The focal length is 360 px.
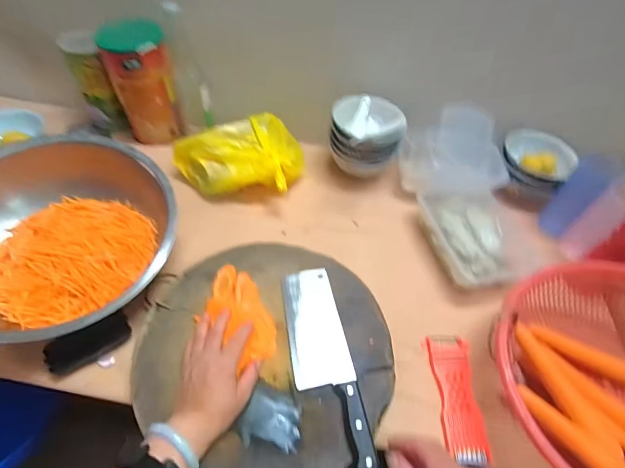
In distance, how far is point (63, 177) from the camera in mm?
606

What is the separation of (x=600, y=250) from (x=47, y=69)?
1.270 m

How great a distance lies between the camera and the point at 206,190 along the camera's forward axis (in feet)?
2.402

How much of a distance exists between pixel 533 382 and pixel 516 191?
1.324 ft

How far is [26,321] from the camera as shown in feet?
1.713

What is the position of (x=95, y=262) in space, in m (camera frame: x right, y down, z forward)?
(-0.338, 0.044, 0.559)

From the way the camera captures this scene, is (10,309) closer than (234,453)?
No

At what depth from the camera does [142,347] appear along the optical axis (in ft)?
1.671

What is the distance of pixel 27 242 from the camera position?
1.893 ft

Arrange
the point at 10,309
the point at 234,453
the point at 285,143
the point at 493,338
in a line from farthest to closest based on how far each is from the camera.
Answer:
the point at 285,143
the point at 10,309
the point at 493,338
the point at 234,453

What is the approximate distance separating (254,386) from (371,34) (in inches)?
29.47

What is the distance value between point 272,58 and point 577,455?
2.918 feet

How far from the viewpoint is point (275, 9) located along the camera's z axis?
0.794m

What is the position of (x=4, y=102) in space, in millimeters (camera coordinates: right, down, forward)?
(-703, -301, 819)

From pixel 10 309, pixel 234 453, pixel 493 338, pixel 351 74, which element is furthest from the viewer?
pixel 351 74

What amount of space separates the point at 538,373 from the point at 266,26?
2.763 ft

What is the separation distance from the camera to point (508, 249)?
0.694 meters

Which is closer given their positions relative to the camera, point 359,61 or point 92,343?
point 92,343

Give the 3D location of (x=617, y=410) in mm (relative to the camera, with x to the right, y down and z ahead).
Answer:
(418, 242, 493)

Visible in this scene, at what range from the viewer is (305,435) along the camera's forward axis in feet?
1.490

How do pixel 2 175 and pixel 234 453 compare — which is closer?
pixel 234 453

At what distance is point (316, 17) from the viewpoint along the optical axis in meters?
0.803

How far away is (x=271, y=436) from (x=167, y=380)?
6.29 inches
